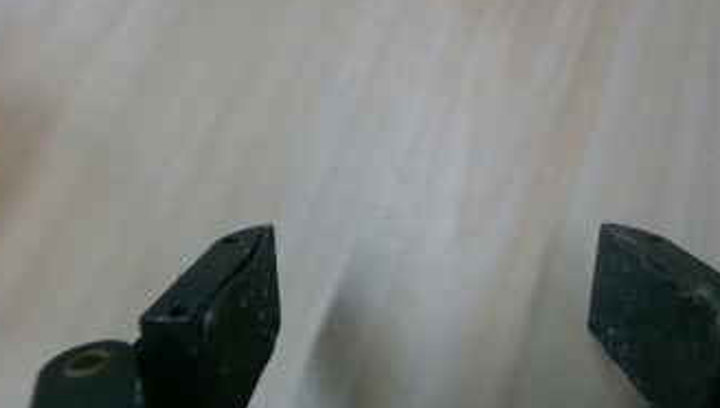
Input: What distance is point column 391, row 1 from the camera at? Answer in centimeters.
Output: The depth is 15.6 centimeters.
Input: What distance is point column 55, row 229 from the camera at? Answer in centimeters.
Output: The depth is 14.9 centimeters.
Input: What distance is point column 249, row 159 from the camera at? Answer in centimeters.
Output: The depth is 14.3 centimeters.
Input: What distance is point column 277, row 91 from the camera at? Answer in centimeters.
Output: The depth is 15.1 centimeters.
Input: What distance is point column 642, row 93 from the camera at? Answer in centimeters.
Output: The depth is 12.4 centimeters.
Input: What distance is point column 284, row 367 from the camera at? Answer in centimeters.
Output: The depth is 11.8 centimeters.
